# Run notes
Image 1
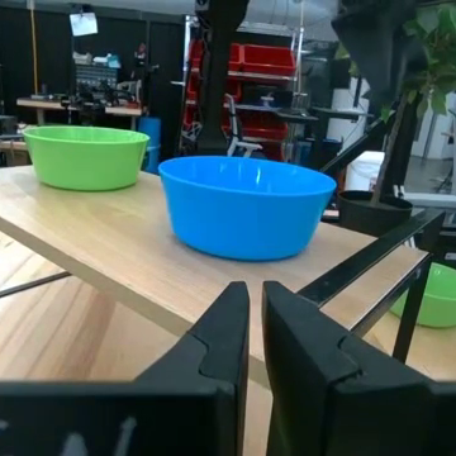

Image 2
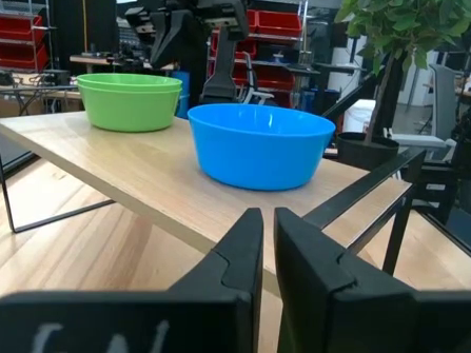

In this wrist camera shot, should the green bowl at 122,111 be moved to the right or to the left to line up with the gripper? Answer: right
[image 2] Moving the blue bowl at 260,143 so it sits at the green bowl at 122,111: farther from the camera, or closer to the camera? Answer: farther
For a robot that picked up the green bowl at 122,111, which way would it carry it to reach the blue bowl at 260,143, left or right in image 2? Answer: right
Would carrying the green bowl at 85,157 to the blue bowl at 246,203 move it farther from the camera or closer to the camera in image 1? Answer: closer
